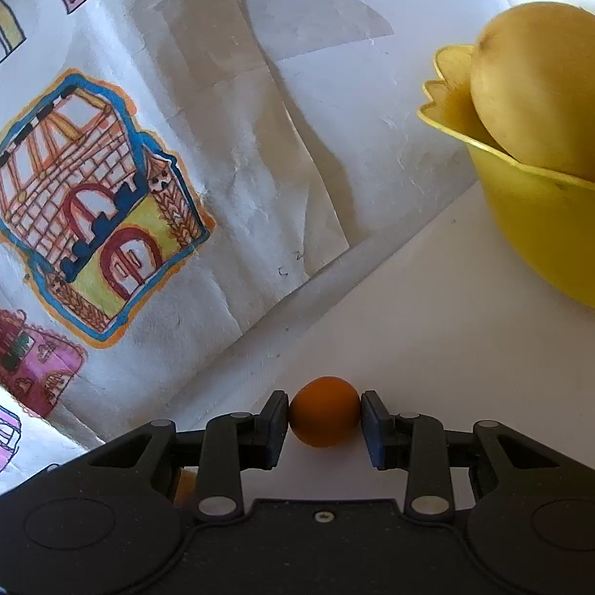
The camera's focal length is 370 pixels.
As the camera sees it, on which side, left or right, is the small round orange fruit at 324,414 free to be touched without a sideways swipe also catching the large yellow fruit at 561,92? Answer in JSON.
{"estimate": "left"}
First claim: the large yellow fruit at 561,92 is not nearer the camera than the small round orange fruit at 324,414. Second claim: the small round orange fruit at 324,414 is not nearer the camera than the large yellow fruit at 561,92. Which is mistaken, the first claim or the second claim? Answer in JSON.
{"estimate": "the first claim"}
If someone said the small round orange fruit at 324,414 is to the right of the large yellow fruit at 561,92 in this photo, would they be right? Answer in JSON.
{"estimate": "no"}
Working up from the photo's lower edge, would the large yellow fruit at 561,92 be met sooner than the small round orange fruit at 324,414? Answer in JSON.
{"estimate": "no"}
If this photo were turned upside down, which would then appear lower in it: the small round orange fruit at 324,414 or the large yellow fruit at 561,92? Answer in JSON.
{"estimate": "the large yellow fruit"}
